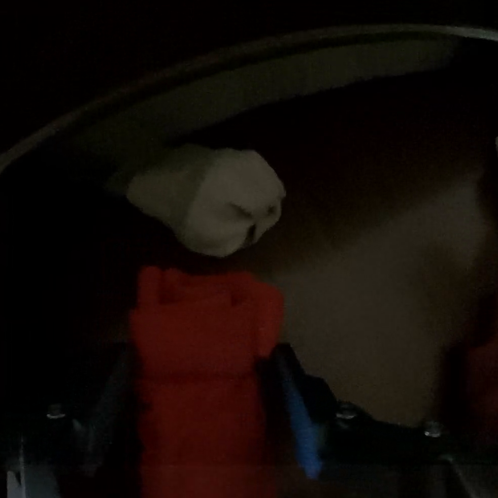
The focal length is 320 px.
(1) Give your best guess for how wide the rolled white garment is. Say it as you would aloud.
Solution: six centimetres
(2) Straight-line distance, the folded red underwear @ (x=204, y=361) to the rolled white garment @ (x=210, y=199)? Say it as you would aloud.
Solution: seven centimetres
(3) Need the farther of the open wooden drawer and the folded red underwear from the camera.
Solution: the open wooden drawer
